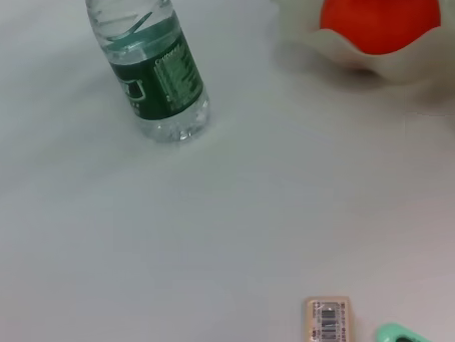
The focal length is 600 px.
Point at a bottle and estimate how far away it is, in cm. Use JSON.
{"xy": [130, 9], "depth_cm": 41.4}
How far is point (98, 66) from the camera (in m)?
0.62
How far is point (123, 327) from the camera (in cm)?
35.0
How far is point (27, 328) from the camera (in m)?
0.37
